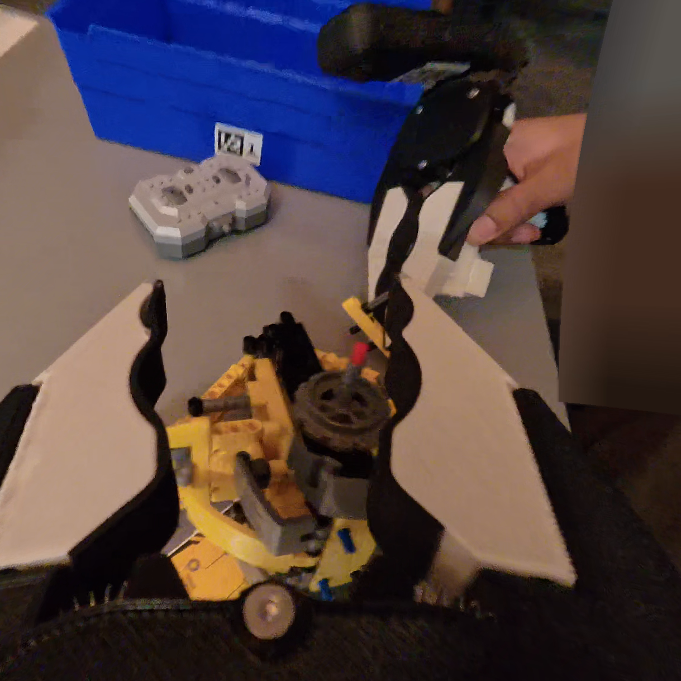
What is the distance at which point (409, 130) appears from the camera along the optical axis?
29.6 centimetres

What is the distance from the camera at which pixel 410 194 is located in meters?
0.293

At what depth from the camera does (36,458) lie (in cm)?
6.9

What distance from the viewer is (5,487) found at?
64 mm

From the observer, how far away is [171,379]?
0.279 meters

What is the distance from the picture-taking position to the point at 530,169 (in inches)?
10.88

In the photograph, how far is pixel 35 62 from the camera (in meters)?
0.408

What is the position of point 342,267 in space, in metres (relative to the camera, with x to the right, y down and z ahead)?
(0.000, -0.059, 0.365)

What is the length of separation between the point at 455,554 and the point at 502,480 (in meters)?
0.016

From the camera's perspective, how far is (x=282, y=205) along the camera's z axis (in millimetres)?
386

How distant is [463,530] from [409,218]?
0.808 feet

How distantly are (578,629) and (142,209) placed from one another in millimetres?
325

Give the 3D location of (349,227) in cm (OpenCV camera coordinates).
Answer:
(0.6, -9.9, 39.1)

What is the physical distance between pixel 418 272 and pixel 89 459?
0.224m

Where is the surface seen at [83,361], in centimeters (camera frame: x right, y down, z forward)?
(-5.5, 0.5, 9.0)

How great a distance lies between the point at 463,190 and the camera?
253 mm
